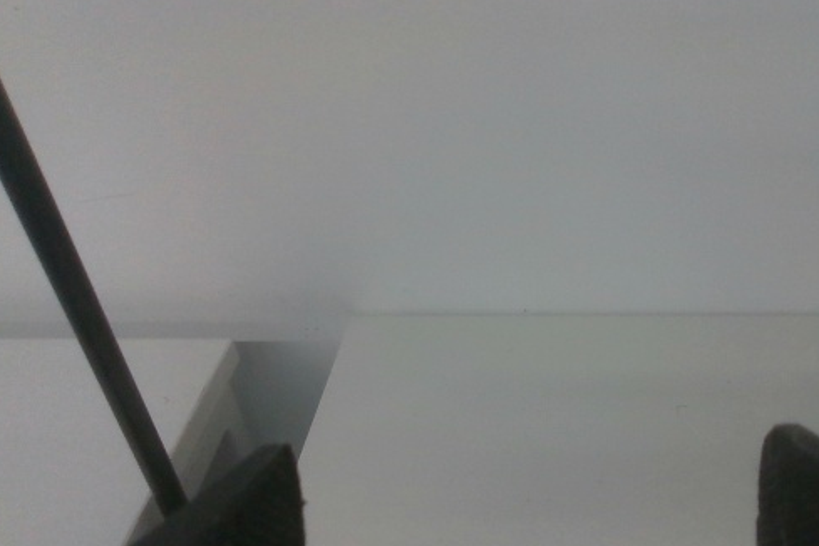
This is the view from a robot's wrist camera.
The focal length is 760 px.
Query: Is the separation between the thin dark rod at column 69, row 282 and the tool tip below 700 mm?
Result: yes
